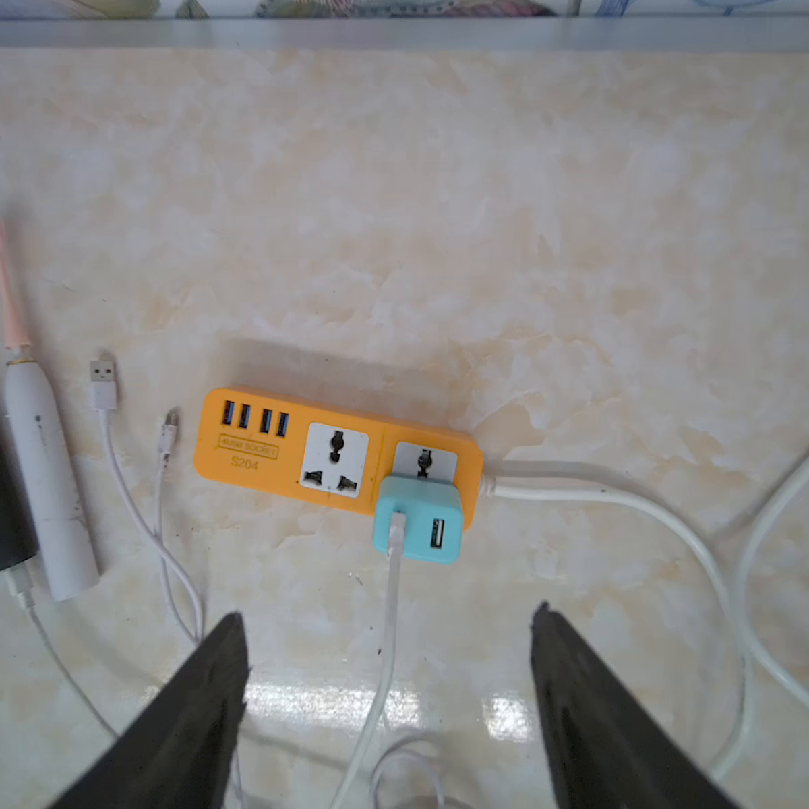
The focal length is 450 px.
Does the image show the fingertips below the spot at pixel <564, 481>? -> Yes
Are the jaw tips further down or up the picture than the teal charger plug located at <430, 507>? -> Down
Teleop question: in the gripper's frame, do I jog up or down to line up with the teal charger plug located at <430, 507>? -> Down
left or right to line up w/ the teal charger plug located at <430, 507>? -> Right
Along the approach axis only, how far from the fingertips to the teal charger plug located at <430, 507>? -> 0.093 m
